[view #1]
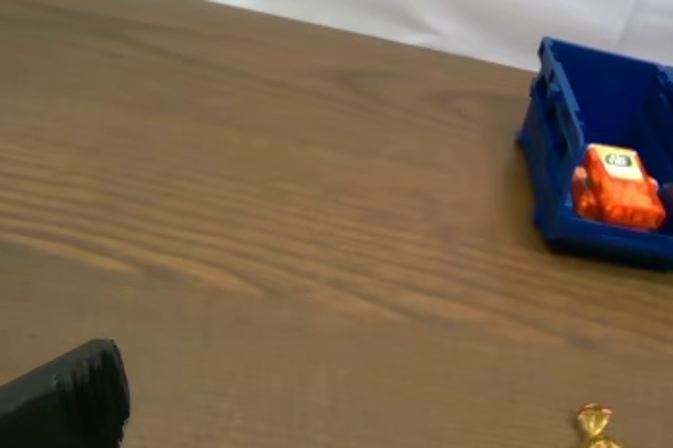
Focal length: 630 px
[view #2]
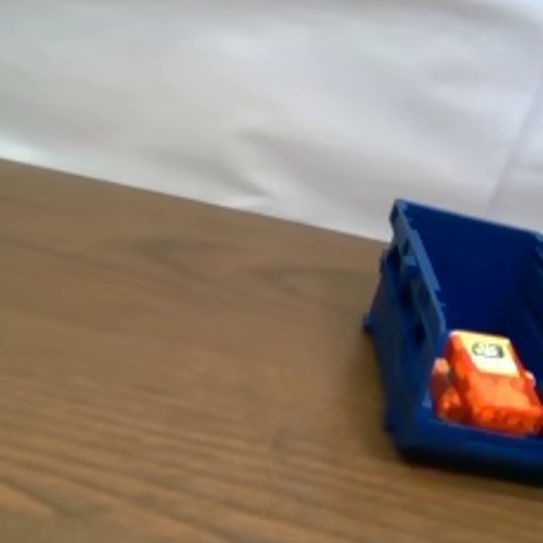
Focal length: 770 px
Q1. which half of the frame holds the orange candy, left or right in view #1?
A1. right

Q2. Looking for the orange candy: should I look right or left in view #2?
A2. right

